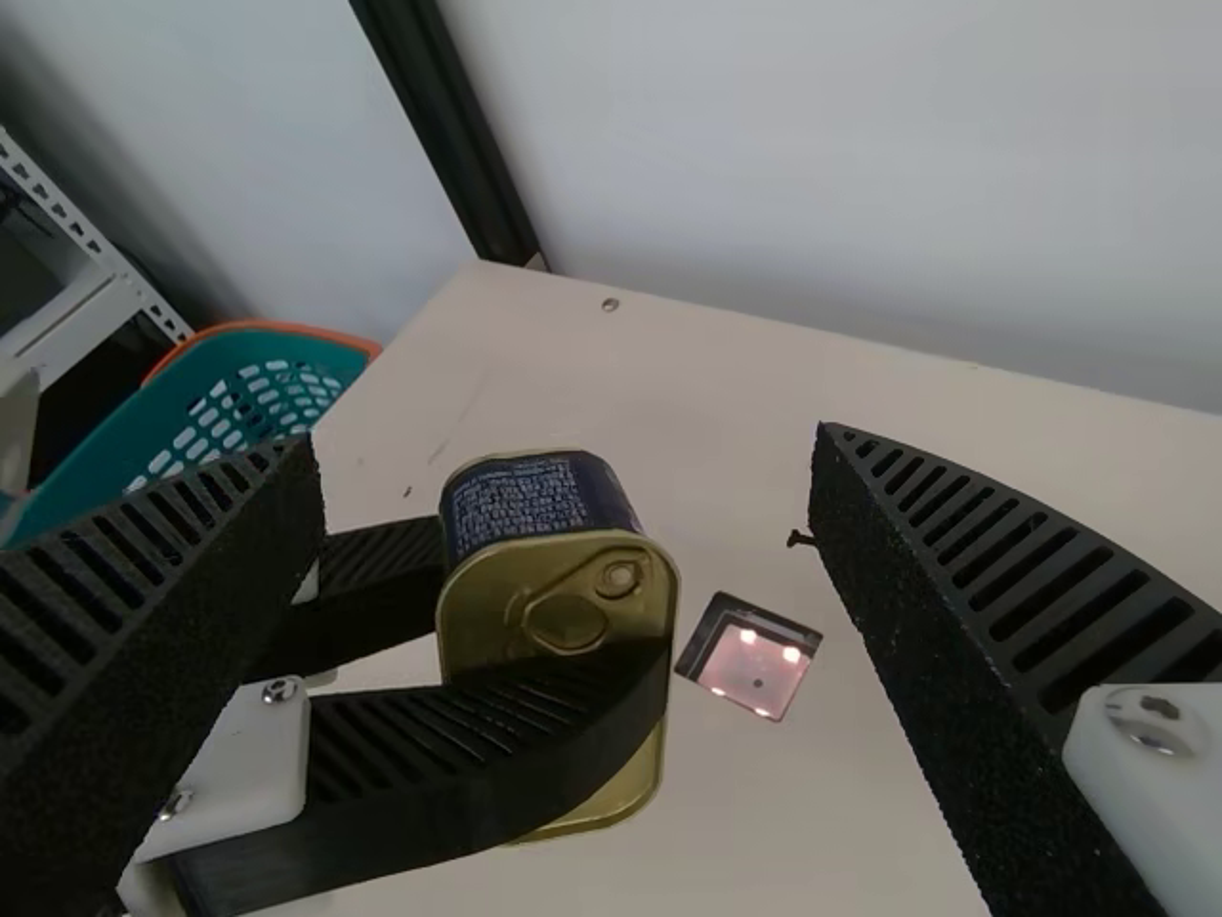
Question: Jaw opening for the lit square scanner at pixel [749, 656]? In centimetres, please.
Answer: roughly 6.1 centimetres

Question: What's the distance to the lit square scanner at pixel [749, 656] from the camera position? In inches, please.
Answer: Around 15.2 inches.

